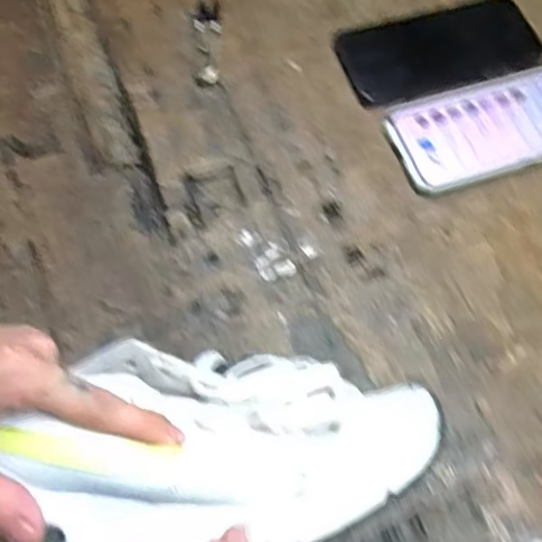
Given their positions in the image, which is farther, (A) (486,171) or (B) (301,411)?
(A) (486,171)

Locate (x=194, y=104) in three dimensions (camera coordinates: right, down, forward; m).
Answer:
(-0.061, -0.133, 0.513)

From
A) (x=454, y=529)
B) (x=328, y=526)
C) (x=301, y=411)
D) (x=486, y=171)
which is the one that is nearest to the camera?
(x=328, y=526)

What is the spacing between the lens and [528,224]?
468mm

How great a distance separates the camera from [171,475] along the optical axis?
0.303 meters

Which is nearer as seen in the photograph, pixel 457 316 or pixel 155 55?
pixel 457 316

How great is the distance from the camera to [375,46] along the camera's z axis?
53.6 centimetres

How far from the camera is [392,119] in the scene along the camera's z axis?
0.497 metres

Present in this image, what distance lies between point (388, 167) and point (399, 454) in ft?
0.801

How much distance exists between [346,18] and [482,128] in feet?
0.533

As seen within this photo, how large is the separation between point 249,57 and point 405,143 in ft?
0.509

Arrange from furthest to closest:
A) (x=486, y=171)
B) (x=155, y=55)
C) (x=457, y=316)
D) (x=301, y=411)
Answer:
1. (x=155, y=55)
2. (x=486, y=171)
3. (x=457, y=316)
4. (x=301, y=411)

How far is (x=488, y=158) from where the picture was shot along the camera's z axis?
1.590 ft

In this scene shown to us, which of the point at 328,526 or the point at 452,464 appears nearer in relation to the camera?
the point at 328,526

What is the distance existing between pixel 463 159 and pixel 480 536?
0.872 feet

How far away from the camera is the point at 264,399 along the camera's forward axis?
12.97 inches

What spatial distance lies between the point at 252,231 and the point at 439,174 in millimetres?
148

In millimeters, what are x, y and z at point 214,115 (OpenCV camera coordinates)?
(-45, -124, 511)

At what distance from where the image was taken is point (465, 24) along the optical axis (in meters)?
0.544

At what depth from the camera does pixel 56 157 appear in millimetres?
495

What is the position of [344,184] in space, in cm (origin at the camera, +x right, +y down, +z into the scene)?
(5.6, -6.6, 48.3)

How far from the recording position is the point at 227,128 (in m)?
0.504

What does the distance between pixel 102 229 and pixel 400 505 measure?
27.1 centimetres
